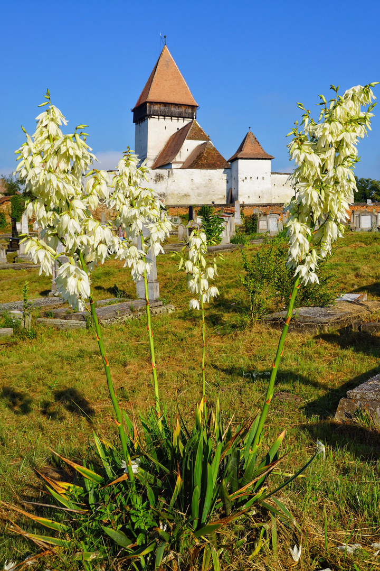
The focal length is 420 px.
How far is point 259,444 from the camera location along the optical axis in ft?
7.30

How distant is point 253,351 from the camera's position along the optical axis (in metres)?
5.57

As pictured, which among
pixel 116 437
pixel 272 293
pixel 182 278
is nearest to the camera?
pixel 116 437

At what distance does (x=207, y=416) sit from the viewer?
281cm

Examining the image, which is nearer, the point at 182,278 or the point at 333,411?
the point at 333,411

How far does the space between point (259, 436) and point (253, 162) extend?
1527 inches

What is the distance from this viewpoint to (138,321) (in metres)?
7.27

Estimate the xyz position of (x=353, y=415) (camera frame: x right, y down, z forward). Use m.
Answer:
(1.34, 1.06, 3.41)

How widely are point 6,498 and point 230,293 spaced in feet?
21.2

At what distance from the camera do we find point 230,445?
2.13m

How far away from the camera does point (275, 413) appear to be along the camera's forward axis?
371 cm

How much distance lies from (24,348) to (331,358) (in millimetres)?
4247

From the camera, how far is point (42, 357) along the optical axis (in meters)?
5.67

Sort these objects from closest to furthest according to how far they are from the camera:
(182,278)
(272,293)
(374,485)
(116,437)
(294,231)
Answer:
(294,231), (374,485), (116,437), (272,293), (182,278)

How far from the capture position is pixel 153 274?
859cm

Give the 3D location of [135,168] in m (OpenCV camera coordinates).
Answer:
(-0.36, -0.76, 2.72)

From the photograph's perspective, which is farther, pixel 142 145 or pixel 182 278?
pixel 142 145

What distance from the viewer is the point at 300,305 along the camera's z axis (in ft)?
22.9

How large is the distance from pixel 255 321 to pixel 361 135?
480cm

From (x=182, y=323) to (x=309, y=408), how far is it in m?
3.54

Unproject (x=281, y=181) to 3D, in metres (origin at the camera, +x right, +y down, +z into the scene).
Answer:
(9.07, -10.28, 41.41)

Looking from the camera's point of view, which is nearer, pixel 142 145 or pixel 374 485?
pixel 374 485

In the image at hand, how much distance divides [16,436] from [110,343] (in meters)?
2.61
